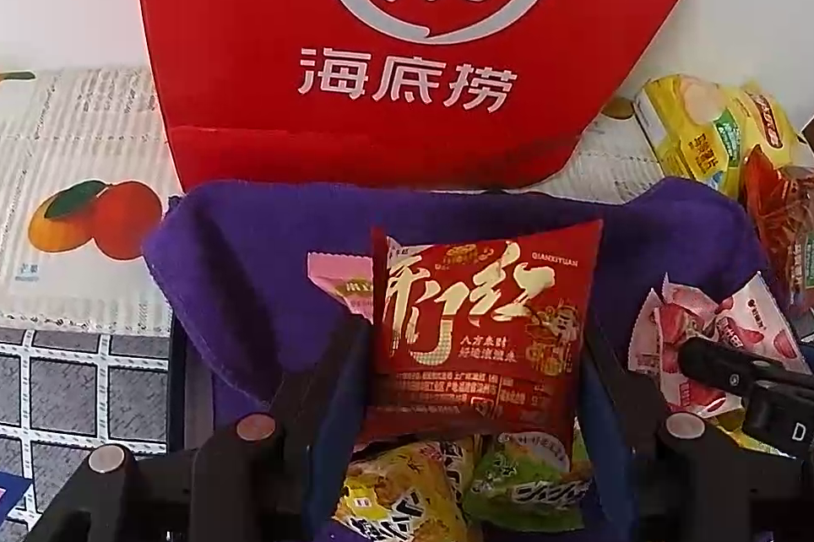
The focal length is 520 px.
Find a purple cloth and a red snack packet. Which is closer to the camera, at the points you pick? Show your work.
Purple cloth: pixel (230, 247), depth ≈ 22.1 cm
Red snack packet: pixel (479, 327), depth ≈ 10.1 cm
Comparison: 10.1 < 22.1
Closer to the camera: red snack packet
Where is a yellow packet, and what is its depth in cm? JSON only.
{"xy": [399, 498], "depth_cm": 14.7}
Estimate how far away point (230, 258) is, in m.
0.220
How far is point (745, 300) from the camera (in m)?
0.229
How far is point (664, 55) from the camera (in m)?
0.415
